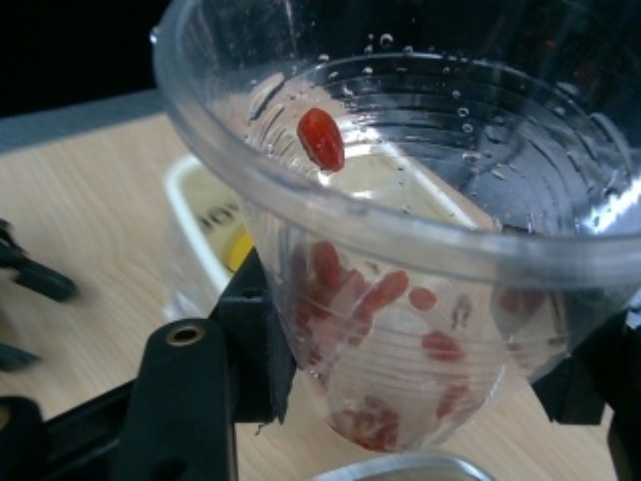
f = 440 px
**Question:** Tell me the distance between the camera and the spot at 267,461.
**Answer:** 304 mm

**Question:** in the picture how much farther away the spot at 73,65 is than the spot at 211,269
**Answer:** 995 mm

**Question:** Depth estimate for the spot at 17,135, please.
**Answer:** 1238 mm

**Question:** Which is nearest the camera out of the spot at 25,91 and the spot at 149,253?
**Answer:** the spot at 149,253

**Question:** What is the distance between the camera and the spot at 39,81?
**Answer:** 1202 mm

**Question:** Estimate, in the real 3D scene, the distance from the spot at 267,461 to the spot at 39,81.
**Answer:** 1273 mm

